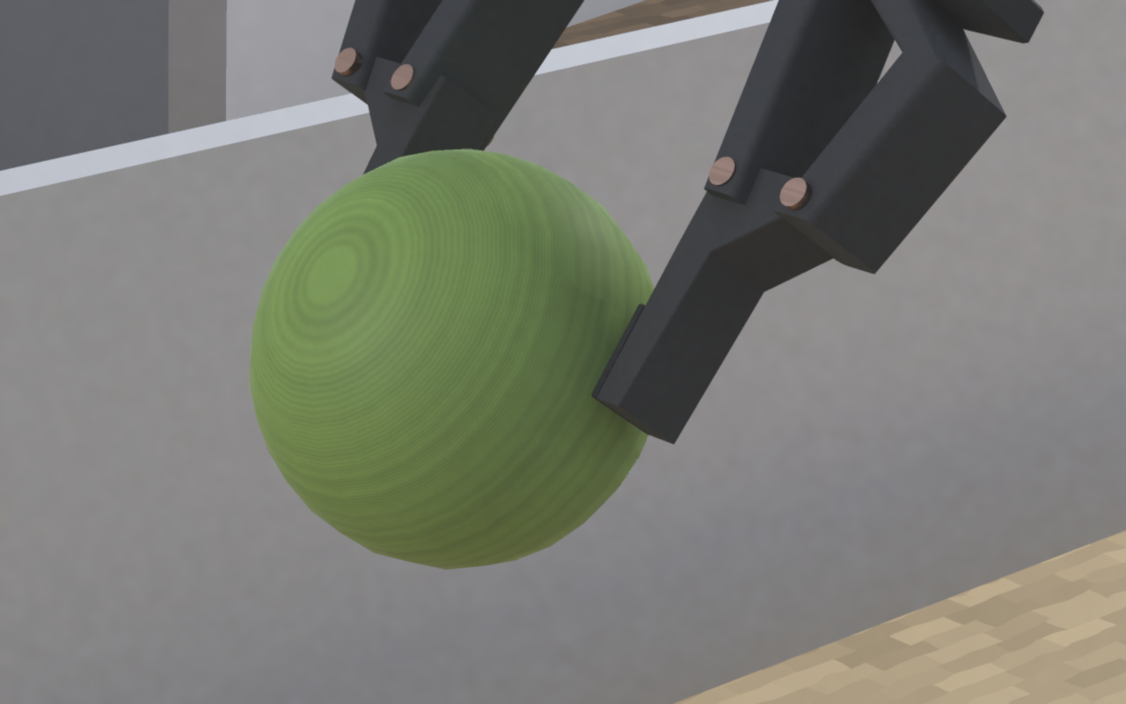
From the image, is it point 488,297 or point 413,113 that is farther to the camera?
point 413,113

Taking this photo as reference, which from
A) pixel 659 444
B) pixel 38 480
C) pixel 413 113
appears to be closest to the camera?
pixel 413 113

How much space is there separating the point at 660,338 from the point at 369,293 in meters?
0.042

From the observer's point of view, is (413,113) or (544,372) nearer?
(544,372)

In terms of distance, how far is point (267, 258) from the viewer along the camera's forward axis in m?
1.245

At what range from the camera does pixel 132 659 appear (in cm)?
125.3

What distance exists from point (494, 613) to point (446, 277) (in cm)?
82.3

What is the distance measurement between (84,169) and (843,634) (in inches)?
17.49

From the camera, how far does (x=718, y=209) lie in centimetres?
55.6

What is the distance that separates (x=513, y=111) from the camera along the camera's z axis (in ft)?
4.278

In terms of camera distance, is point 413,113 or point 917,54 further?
point 413,113

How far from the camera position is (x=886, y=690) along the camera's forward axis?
1.327 meters

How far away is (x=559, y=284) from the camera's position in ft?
1.820

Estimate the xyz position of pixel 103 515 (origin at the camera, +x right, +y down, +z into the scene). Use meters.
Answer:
(-0.146, 0.052, 1.227)

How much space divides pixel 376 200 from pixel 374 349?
25mm

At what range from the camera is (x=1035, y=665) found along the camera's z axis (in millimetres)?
1351

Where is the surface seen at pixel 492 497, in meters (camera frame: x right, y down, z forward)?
(-0.010, 0.021, 0.556)

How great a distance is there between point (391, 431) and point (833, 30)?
0.285 ft

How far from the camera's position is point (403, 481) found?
0.555 meters

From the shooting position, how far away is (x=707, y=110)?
1372 millimetres

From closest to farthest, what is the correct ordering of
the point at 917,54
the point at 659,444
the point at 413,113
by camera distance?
the point at 917,54 → the point at 413,113 → the point at 659,444

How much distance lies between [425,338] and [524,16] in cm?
8.4

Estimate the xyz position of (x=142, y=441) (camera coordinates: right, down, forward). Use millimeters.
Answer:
(-134, 28, 1230)
